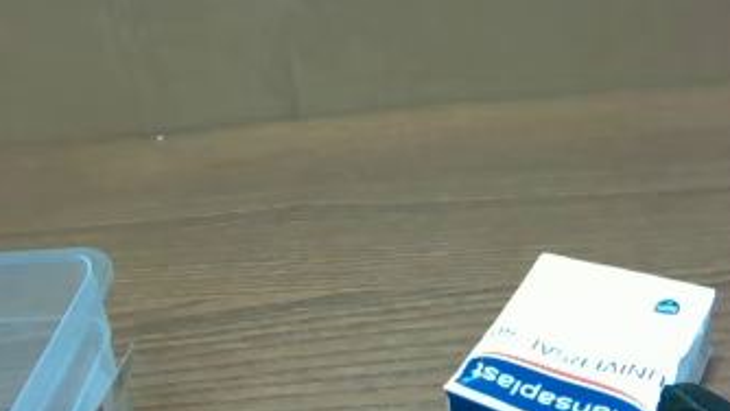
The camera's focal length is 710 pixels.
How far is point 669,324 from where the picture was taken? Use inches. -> 12.2
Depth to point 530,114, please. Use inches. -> 23.3
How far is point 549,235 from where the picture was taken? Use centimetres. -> 44.3
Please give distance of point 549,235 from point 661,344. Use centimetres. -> 14.7
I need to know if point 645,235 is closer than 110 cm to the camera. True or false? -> True.
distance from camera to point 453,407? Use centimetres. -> 30.1
